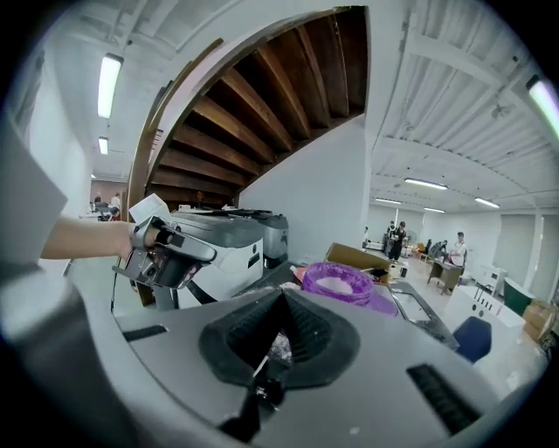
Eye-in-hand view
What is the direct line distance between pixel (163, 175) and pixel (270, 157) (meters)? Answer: 1.24 m.
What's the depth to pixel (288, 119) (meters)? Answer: 1.14 m.
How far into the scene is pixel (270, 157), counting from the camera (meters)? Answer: 1.58 m.
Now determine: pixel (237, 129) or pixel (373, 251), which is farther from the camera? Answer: Pixel (373, 251).
